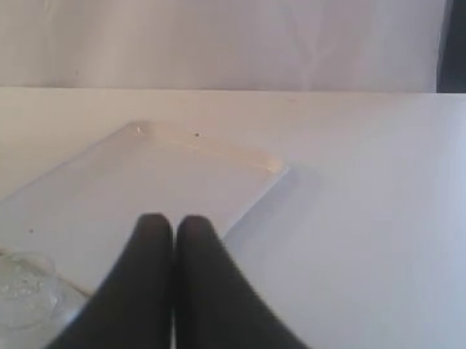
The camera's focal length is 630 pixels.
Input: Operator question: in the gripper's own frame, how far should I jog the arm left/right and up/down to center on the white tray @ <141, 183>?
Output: left: 1.8 cm, then down: 18.0 cm
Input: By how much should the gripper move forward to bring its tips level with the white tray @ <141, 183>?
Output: around 39.6 cm
